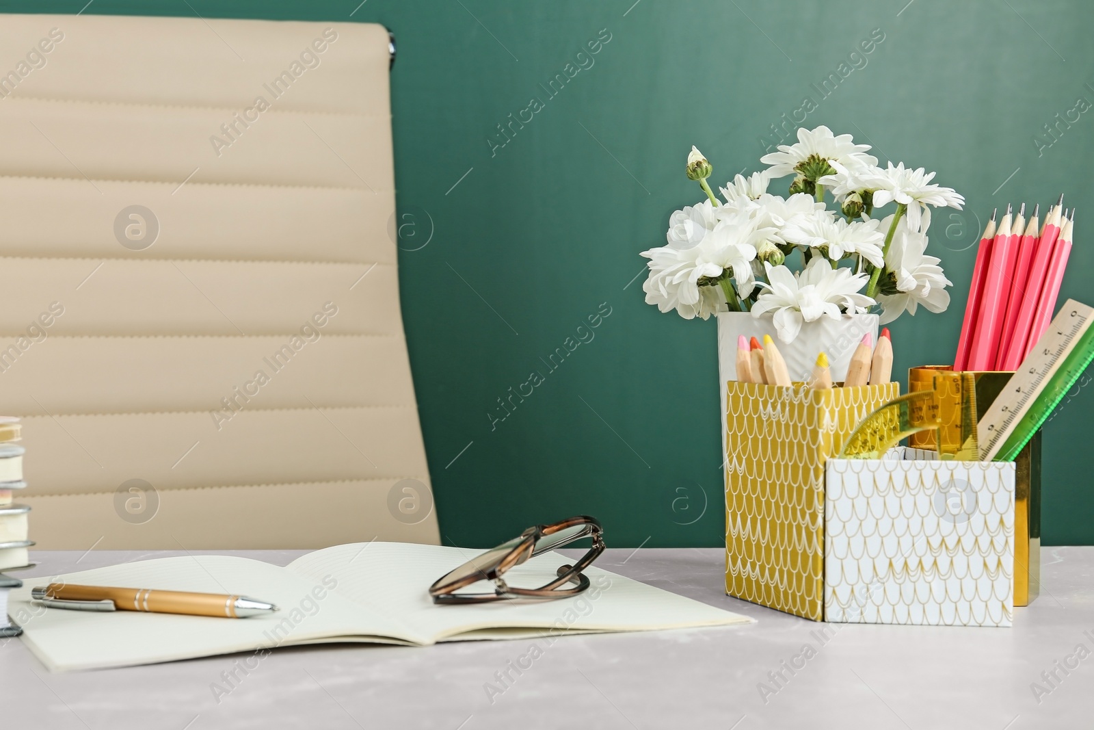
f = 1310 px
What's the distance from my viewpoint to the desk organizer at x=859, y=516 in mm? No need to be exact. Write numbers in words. six hundred eighty-six millimetres
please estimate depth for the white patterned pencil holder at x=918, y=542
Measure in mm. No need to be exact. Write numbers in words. six hundred eighty-one millimetres
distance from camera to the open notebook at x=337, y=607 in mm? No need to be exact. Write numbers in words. six hundred seventy-eight millimetres
